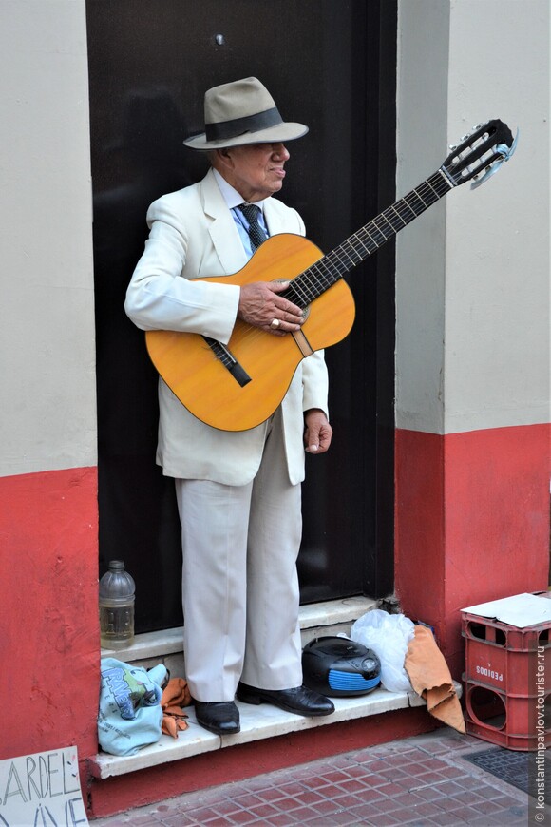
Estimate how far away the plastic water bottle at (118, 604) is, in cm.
368.2
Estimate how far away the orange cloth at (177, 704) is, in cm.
360.4
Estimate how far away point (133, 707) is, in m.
3.344
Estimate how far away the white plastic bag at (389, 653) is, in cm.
407.0
